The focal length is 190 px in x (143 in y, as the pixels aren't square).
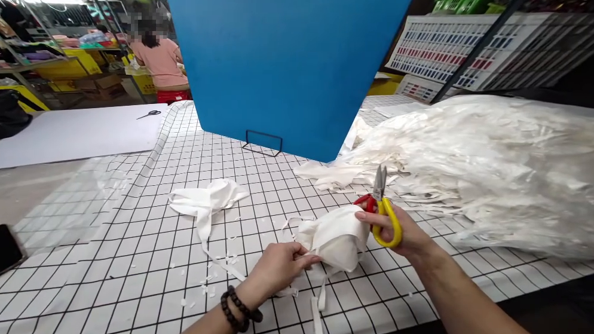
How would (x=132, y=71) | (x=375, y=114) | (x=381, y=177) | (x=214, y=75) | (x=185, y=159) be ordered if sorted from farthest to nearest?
(x=132, y=71)
(x=375, y=114)
(x=185, y=159)
(x=214, y=75)
(x=381, y=177)

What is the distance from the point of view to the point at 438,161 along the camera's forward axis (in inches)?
23.45

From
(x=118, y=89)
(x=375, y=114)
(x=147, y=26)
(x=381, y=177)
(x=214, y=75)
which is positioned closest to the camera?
(x=381, y=177)

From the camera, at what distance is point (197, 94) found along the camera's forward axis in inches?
24.01

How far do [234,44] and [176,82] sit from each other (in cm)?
154.9

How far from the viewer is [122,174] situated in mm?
534

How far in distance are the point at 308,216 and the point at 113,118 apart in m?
1.062

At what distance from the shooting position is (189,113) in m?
0.886

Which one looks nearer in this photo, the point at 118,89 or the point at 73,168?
the point at 73,168

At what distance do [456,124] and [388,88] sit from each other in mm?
1345

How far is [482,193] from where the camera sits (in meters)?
0.563

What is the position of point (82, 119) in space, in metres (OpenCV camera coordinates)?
(-1.022, -0.297, 0.728)

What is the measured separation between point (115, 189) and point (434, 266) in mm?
751

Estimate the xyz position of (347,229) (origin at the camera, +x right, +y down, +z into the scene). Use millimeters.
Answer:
(80, 135, 342)

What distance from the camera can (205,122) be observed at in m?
0.726

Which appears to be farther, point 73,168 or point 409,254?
point 73,168

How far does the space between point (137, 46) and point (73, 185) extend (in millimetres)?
1960

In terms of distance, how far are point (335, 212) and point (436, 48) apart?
163.8 cm

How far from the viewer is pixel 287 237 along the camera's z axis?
1.528ft

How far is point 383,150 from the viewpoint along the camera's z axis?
68.5 cm

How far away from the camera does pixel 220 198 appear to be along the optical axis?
50.8 cm

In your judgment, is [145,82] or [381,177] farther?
[145,82]

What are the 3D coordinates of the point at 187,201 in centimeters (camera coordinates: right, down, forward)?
(-29.6, 12.3, 48.5)
